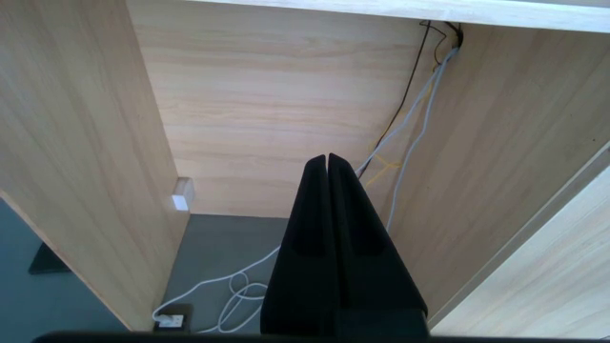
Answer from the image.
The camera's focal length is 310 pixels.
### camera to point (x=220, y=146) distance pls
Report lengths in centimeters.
About 95.1cm

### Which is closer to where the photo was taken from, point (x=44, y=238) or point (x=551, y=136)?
Point (x=551, y=136)

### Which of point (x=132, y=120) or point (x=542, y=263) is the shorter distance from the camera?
Point (x=542, y=263)

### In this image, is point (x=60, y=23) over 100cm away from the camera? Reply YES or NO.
NO

